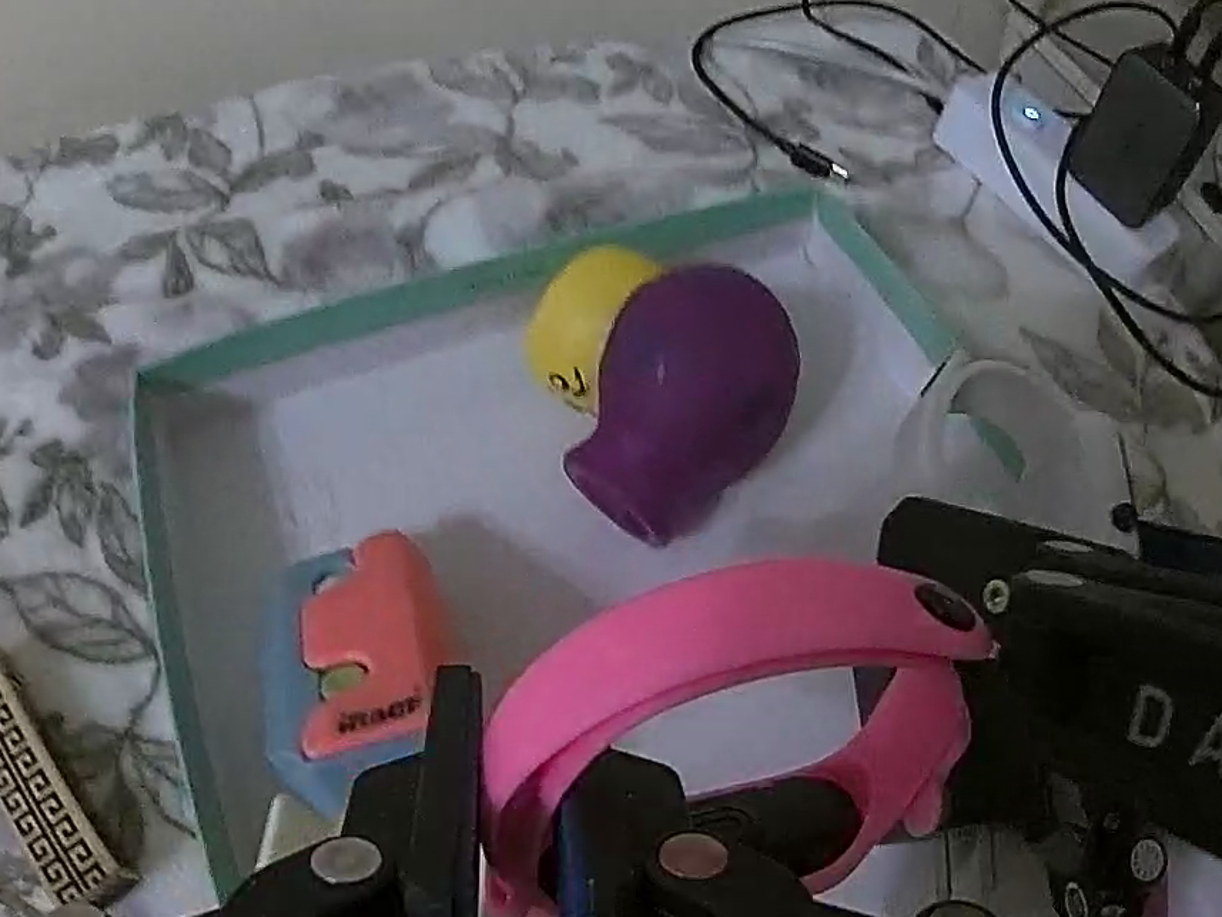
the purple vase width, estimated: 0.049 meters
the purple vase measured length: 0.069 meters
